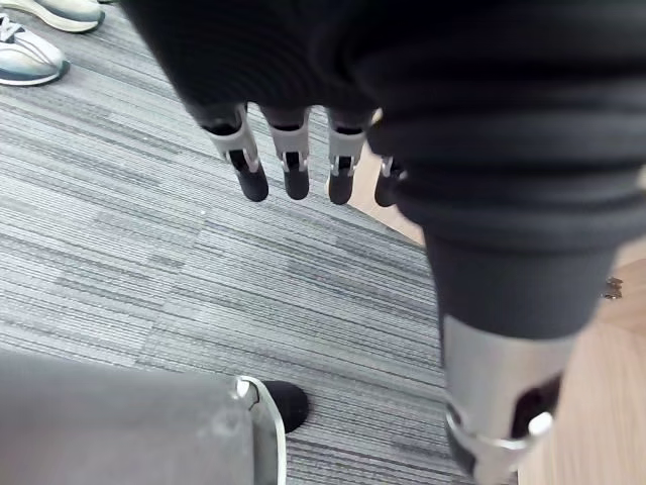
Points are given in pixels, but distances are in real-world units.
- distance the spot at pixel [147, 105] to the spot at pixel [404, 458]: 72.3 centimetres
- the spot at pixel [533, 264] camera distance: 4.2 centimetres
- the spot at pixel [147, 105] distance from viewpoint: 56.1 centimetres
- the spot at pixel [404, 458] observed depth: 43.0 centimetres
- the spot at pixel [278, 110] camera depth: 10.7 centimetres
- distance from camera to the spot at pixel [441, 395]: 48.1 centimetres
